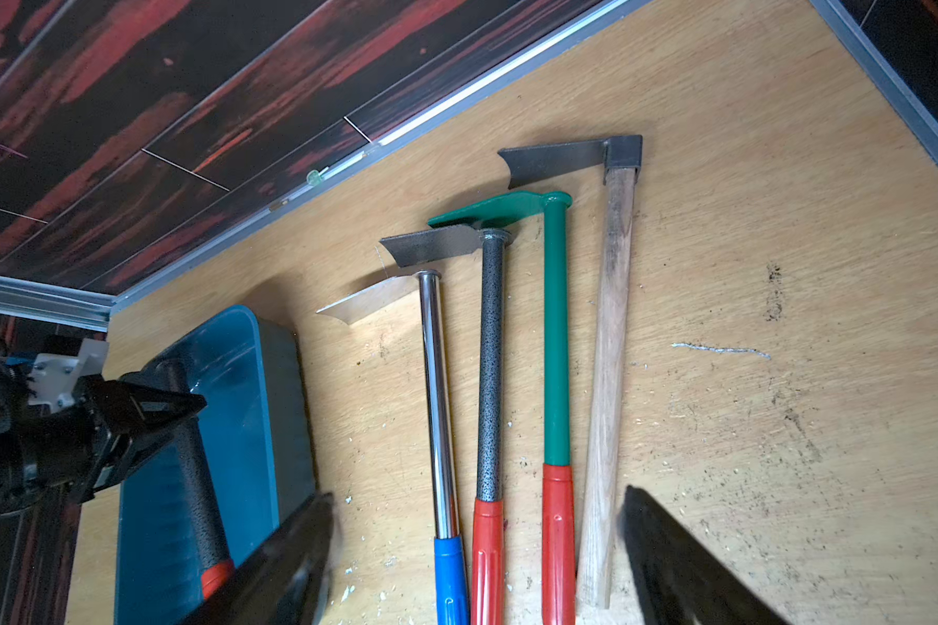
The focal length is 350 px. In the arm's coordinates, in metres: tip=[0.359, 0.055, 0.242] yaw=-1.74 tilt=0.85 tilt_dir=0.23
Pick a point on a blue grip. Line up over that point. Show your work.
Blue grip: pixel (449, 554)
Where the gripper would land: (577, 455)
Gap right in the picture ≈ -0.111 m
Gap up in the picture ≈ -0.078 m
Picture right, in the arm's axes = (cos(yaw), sin(yaw)) = (cos(-1.74), sin(-1.74)) = (-0.168, -0.986)
Picture up, in the arm's axes = (-sin(yaw), cos(yaw)) = (0.986, -0.168)
Move = gap right × picture right + gap up × picture up = -0.111 × (-0.168, -0.986) + (-0.078) × (0.986, -0.168) = (-0.058, 0.123) m
Target = tip + move = (0.359, 0.055) + (-0.058, 0.123) = (0.301, 0.178) m
Distance to move = √((-0.058)² + 0.123²) = 0.136 m
Lined up before moving (within 0.02 m)? 0.136 ≥ 0.02, so no
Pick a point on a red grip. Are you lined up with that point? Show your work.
Red grip: pixel (557, 475)
Where the gripper would land: (577, 455)
Gap right in the picture ≈ -0.014 m
Gap up in the picture ≈ -0.014 m
Picture right, in the arm's axes = (cos(yaw), sin(yaw)) = (cos(-1.74), sin(-1.74)) = (-0.168, -0.986)
Picture up, in the arm's axes = (-sin(yaw), cos(yaw)) = (0.986, -0.168)
Move = gap right × picture right + gap up × picture up = -0.014 × (-0.168, -0.986) + (-0.014) × (0.986, -0.168) = (-0.011, 0.016) m
Target = tip + move = (0.359, 0.055) + (-0.011, 0.016) = (0.348, 0.071) m
Distance to move = √((-0.011)² + 0.016²) = 0.019 m
Lined up (within 0.02 m)? 0.019 < 0.02, so yes
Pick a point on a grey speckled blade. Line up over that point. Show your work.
Grey speckled blade: pixel (431, 244)
Where the gripper would land: (577, 455)
Gap right in the picture ≈ -0.122 m
Gap up in the picture ≈ 0.186 m
Picture right, in the arm's axes = (cos(yaw), sin(yaw)) = (cos(-1.74), sin(-1.74)) = (-0.168, -0.986)
Picture up, in the arm's axes = (-sin(yaw), cos(yaw)) = (0.986, -0.168)
Move = gap right × picture right + gap up × picture up = -0.122 × (-0.168, -0.986) + 0.186 × (0.986, -0.168) = (0.204, 0.089) m
Target = tip + move = (0.359, 0.055) + (0.204, 0.089) = (0.563, 0.144) m
Distance to move = √(0.204² + 0.089²) = 0.223 m
Lined up before moving (within 0.02 m)? 0.223 ≥ 0.02, so no
